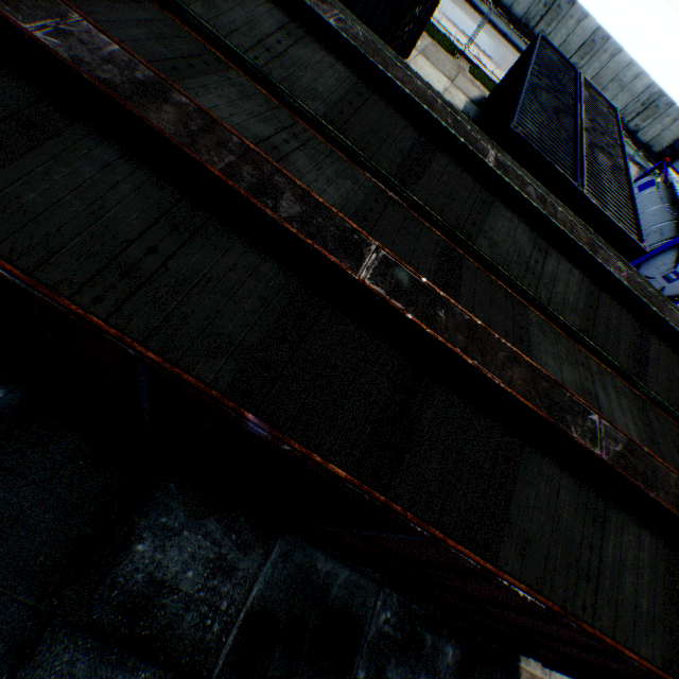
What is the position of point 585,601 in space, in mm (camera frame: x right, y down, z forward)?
(2145, 2284, 2965)

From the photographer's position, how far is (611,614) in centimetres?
303

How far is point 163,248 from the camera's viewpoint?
8.12 ft

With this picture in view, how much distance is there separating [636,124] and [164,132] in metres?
40.2

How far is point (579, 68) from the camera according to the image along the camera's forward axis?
89.8 ft

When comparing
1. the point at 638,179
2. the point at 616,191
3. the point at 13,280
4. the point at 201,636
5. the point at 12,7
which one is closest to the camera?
the point at 13,280

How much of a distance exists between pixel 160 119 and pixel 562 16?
3727 cm

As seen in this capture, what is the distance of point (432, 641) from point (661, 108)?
39972mm

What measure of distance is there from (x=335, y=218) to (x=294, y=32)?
10.9 feet

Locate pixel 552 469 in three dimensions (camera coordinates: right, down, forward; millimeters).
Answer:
(2044, 1249, 3262)

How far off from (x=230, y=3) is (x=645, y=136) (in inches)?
1529

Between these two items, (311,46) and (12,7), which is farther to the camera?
(311,46)

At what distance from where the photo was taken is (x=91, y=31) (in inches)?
105

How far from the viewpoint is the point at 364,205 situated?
12.2ft

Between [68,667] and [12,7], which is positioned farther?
[68,667]

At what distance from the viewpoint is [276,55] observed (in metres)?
4.22

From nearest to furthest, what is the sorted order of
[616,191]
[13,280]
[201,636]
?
1. [13,280]
2. [201,636]
3. [616,191]

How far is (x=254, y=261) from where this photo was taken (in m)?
2.71

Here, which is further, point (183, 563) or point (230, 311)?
point (183, 563)

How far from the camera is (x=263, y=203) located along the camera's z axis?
2.74 metres

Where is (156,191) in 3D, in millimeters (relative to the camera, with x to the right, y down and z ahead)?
(-1390, -1124, 2578)

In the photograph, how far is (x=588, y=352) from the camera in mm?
4992

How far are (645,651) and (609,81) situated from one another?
127 ft
